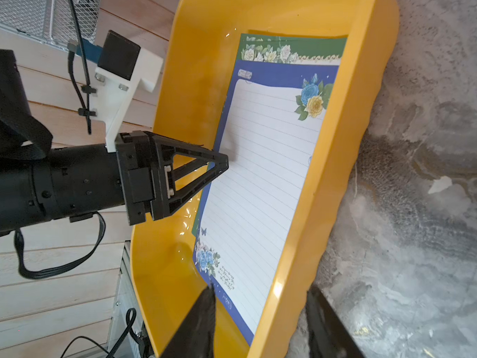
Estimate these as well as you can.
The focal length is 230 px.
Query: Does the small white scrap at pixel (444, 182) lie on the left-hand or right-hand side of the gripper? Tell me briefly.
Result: Right.
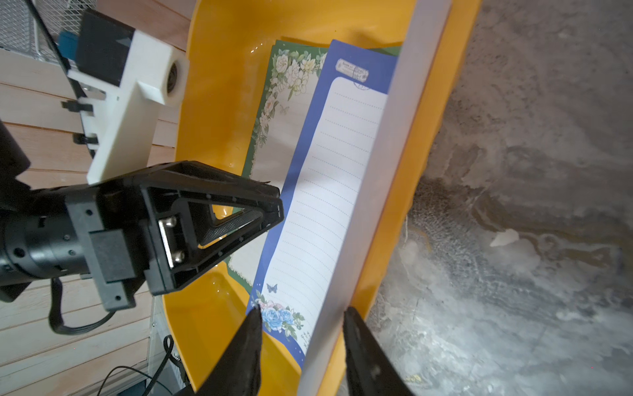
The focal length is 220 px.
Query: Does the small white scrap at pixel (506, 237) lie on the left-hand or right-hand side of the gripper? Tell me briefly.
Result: Right.
